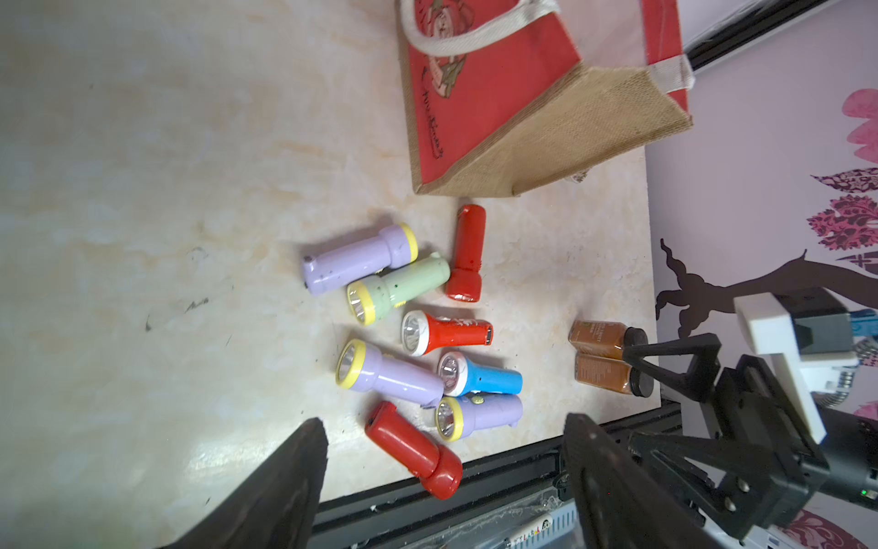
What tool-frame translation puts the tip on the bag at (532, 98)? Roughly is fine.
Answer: 7 centimeters to the right, 9 centimeters up, 21 centimeters forward
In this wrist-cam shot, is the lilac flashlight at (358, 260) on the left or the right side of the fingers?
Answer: left
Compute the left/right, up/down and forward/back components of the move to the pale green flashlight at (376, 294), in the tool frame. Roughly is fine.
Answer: 7 centimeters to the left, 8 centimeters down, 21 centimeters forward
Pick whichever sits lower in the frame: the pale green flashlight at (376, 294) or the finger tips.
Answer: the finger tips
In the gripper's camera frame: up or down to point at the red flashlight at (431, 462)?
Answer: down
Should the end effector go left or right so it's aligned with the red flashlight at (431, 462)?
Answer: left
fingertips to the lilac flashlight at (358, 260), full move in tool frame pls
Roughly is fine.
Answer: 9 centimeters to the left, 5 centimeters down, 22 centimeters forward
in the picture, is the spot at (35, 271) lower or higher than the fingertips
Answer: higher
